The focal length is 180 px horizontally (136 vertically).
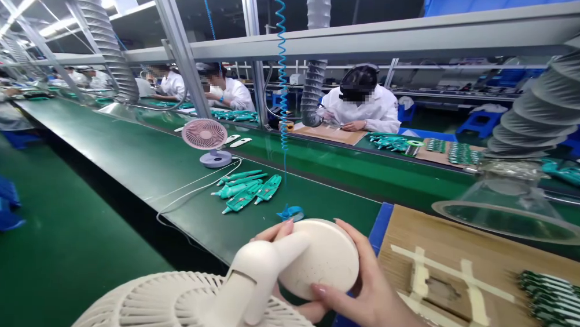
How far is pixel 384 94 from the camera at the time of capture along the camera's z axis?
3.366ft

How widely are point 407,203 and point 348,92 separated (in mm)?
793

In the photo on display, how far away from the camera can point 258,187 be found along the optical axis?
554 millimetres

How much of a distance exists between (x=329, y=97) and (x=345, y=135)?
0.444 meters

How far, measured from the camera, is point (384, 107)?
3.430 feet

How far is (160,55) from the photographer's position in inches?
32.78

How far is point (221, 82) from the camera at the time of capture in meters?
1.492

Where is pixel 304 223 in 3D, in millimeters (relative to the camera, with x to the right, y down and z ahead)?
(20, 102, 234)

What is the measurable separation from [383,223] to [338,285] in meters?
0.284

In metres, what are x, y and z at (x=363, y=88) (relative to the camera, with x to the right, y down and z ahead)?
(0.381, -0.511, 0.899)

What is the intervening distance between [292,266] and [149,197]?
536 millimetres

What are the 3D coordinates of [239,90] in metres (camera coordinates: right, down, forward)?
(-0.425, -0.826, 1.514)

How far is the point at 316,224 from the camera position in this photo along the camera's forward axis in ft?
0.743

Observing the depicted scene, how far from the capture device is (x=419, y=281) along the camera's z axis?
30.5 cm

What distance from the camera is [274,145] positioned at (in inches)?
44.43

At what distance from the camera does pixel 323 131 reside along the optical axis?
102.2 centimetres
